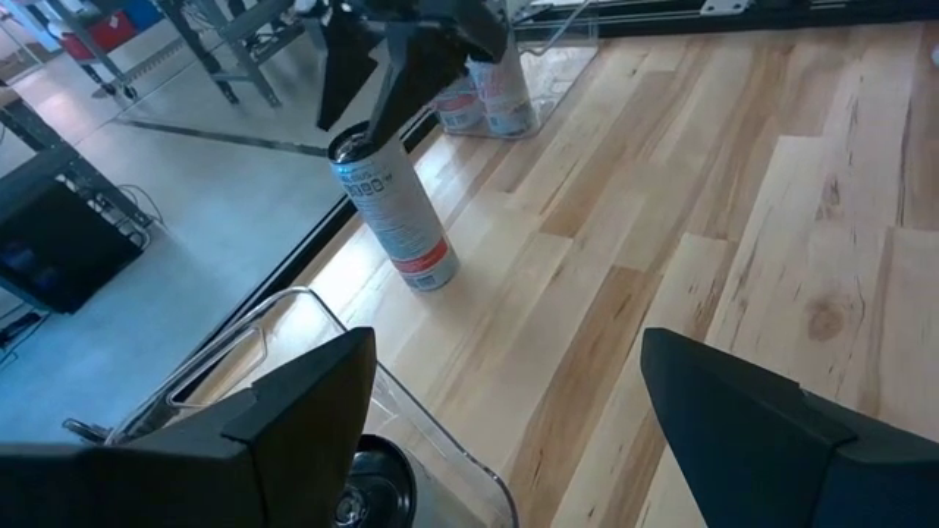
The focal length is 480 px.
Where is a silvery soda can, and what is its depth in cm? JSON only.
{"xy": [501, 85], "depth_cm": 53.6}
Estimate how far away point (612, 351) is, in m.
0.356
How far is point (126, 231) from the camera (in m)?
2.678
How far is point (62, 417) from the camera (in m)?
1.961
